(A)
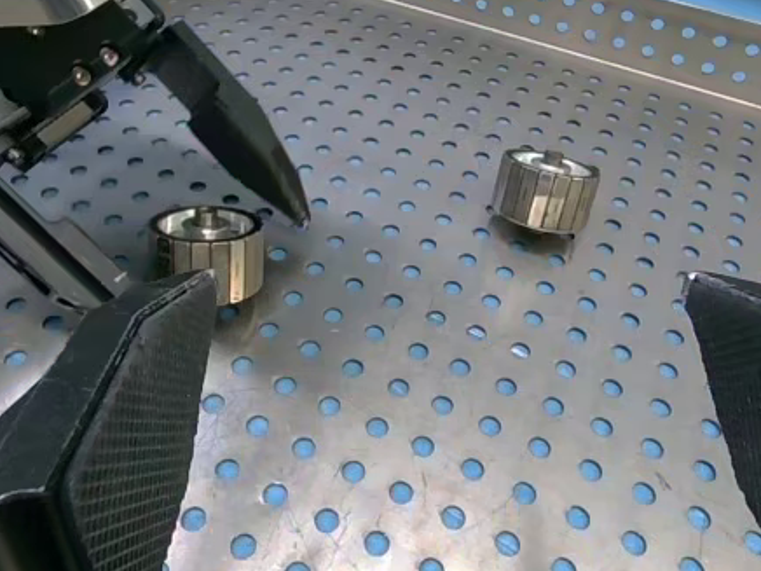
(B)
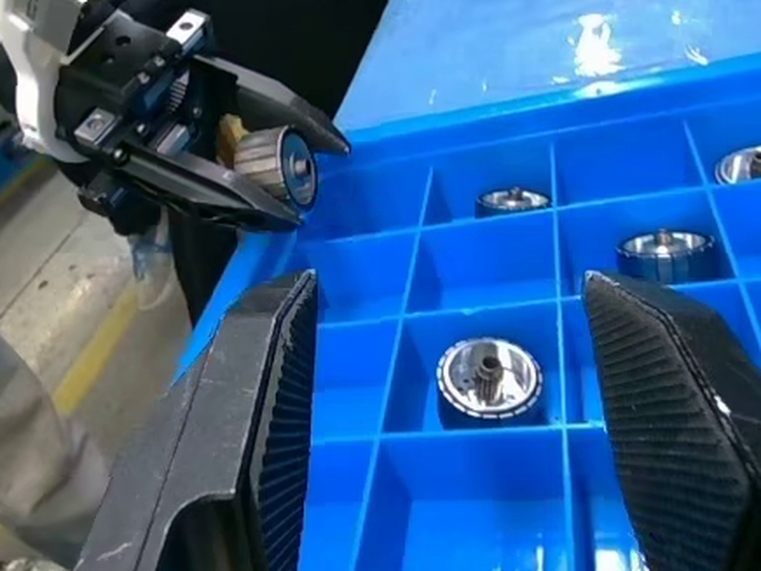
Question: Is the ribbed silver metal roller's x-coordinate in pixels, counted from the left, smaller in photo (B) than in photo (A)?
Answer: yes

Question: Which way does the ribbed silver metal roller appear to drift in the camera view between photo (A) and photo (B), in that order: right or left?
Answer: left

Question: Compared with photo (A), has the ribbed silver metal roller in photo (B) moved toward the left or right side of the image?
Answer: left

